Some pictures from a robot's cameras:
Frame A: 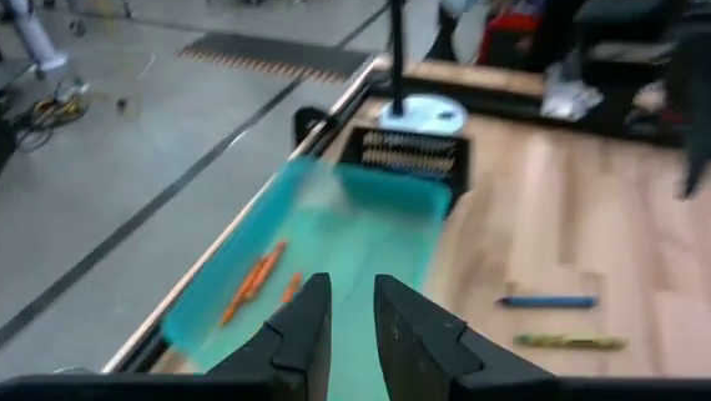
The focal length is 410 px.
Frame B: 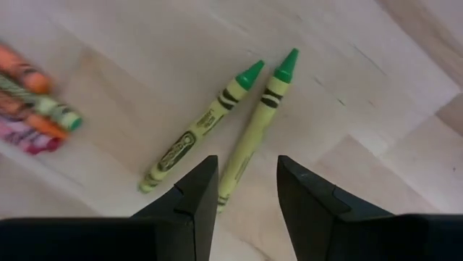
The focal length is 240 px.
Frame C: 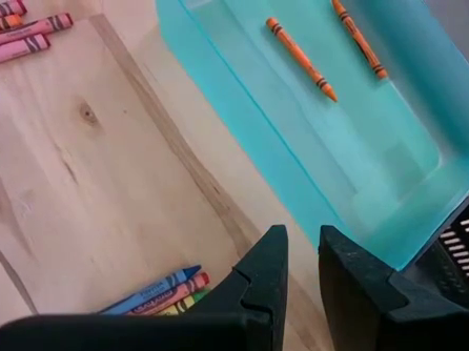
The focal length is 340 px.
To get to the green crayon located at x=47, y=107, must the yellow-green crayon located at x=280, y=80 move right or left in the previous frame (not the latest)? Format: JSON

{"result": "left"}

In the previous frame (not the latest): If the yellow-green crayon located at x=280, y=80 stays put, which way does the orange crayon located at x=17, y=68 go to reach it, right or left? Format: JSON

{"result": "right"}

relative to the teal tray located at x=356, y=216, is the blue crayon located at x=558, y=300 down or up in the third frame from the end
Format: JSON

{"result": "down"}

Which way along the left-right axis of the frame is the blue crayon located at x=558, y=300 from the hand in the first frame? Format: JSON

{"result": "right"}

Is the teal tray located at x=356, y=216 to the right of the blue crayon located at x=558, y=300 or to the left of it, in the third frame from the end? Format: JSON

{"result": "left"}

